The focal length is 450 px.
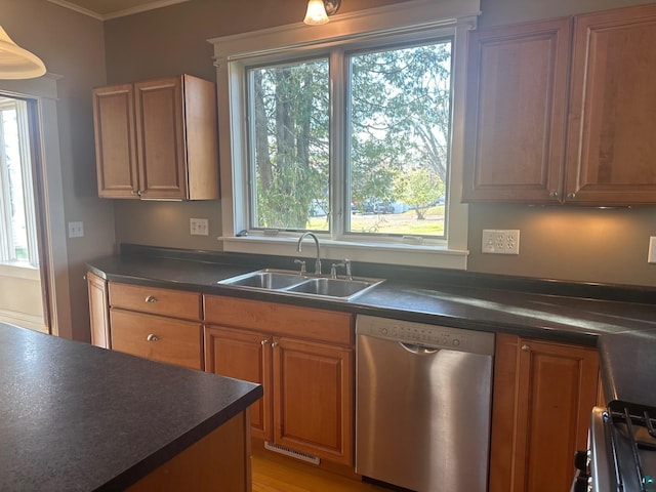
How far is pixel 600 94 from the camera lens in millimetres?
1677

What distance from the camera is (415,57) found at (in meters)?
2.39

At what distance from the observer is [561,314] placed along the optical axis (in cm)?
178

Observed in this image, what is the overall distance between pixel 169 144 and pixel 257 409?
1.64 metres

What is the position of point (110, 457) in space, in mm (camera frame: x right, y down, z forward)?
(-383, 372, 789)

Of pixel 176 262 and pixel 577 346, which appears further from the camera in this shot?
pixel 176 262

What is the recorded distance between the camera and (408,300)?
1990 mm

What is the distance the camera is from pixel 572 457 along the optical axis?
1.63m

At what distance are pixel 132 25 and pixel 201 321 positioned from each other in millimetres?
2213

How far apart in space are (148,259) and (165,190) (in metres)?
0.63

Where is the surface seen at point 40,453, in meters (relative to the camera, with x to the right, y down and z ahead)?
(-0.51, 0.37, 0.80)

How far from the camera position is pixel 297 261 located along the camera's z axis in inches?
105

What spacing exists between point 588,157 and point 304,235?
4.62 ft

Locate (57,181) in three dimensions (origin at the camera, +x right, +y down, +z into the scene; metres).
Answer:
(-1.82, -0.43, 3.02)

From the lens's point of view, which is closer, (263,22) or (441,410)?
(441,410)

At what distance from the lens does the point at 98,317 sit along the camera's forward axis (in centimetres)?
286

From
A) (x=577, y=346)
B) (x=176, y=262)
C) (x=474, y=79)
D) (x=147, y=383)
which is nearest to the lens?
(x=147, y=383)

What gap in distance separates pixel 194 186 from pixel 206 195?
114 mm

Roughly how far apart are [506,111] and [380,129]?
31.6 inches

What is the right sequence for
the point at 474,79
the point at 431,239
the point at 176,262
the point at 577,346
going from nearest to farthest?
the point at 577,346, the point at 474,79, the point at 431,239, the point at 176,262

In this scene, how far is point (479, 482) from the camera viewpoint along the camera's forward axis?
5.89 ft

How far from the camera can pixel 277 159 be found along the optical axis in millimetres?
2873

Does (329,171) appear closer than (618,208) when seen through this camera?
No
